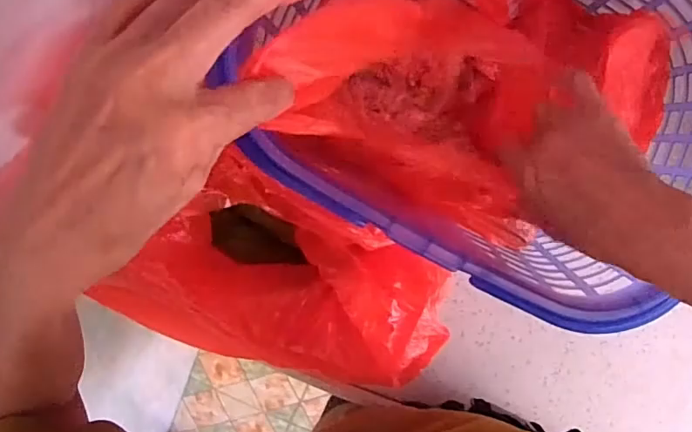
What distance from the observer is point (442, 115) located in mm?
438

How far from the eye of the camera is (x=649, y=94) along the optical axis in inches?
15.58

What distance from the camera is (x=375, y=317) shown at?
0.405 meters

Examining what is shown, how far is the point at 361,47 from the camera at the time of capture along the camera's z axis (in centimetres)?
26.8

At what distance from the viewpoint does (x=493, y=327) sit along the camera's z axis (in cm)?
52.6

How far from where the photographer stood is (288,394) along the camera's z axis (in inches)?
56.56

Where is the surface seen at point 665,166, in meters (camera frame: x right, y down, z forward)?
(0.249, -0.029, 0.366)

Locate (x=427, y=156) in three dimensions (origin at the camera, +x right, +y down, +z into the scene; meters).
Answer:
(0.066, -0.048, 0.433)

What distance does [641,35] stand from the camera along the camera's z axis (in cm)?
30.2

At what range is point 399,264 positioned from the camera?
408mm

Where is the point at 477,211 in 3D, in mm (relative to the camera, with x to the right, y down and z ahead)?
(103, -2, 416)

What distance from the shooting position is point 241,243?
0.483 meters
